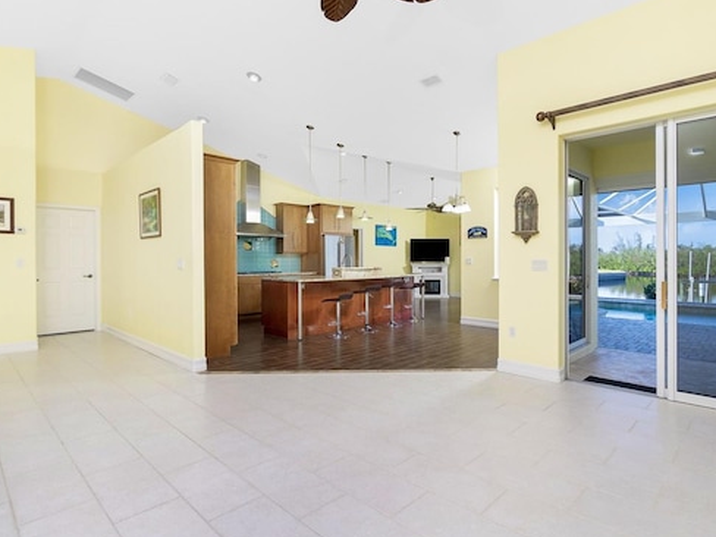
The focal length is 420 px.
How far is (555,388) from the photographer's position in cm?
365

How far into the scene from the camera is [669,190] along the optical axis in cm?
323

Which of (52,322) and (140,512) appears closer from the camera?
(140,512)

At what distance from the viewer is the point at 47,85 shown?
666cm

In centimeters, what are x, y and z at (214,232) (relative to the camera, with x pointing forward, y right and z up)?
(501, -165, 42)

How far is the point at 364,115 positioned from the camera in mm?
5862

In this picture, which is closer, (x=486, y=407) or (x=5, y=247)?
(x=486, y=407)

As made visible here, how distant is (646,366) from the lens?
14.0 feet

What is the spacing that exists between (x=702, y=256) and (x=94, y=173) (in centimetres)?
820

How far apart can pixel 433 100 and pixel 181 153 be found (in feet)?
9.95

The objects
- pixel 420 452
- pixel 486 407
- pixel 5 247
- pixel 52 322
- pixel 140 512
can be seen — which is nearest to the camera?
pixel 140 512

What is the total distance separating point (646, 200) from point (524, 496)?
4.59 meters

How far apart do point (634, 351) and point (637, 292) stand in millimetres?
3653

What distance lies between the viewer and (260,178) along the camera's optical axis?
9.08 m

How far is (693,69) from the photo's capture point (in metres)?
2.93

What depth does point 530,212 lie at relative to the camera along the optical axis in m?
3.90

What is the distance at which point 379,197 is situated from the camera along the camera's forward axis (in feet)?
34.8

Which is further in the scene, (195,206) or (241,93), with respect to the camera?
(241,93)

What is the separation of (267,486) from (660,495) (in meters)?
1.96

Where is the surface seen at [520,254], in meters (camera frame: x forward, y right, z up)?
(4.04, 1.62, 0.14)

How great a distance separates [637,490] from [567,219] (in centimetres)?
256

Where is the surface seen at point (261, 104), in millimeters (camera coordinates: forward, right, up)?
(6183, -1381, 2394)

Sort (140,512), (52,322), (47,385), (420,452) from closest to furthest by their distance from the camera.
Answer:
1. (140,512)
2. (420,452)
3. (47,385)
4. (52,322)
